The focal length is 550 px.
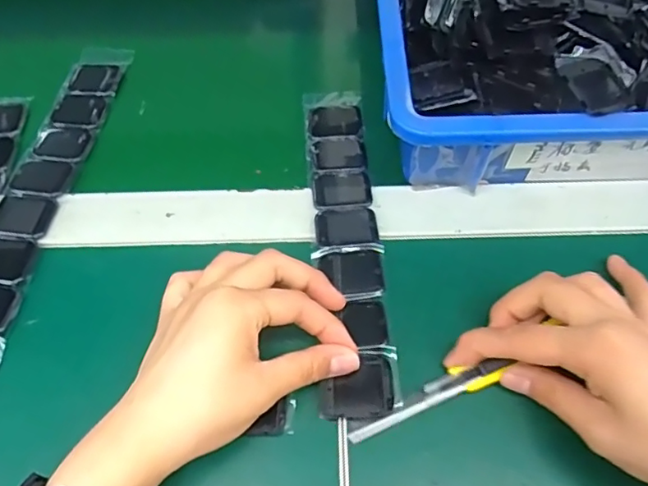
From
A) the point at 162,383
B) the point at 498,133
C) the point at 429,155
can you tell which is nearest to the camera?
the point at 162,383

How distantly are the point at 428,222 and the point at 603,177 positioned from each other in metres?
0.121

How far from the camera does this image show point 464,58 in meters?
0.341

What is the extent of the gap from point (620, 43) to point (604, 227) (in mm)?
114

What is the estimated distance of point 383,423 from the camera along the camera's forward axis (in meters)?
0.295

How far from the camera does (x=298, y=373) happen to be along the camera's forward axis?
287mm

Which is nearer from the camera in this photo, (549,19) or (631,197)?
(549,19)

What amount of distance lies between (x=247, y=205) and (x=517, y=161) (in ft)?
0.585

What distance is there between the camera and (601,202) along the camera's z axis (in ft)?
1.183

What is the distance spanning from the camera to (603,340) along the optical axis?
0.827 ft

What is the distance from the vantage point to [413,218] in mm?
360

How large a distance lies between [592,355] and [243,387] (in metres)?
0.165

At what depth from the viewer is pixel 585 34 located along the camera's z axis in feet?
1.099

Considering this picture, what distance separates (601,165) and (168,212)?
0.286 meters

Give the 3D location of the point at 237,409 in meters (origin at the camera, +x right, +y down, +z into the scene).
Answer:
(-0.042, 0.081, 0.267)

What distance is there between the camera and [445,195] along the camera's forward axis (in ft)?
1.211

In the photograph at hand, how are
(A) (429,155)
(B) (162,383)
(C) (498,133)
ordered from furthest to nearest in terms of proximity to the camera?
(A) (429,155), (C) (498,133), (B) (162,383)

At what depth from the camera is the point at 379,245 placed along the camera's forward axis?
340mm

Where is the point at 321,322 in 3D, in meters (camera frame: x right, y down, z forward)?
(-0.001, 0.043, 0.302)

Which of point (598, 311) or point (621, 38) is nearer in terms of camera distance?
point (598, 311)

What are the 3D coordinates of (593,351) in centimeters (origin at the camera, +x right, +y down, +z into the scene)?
(12.4, 5.0, 25.4)

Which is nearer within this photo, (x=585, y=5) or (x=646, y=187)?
(x=585, y=5)

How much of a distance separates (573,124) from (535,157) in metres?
0.041
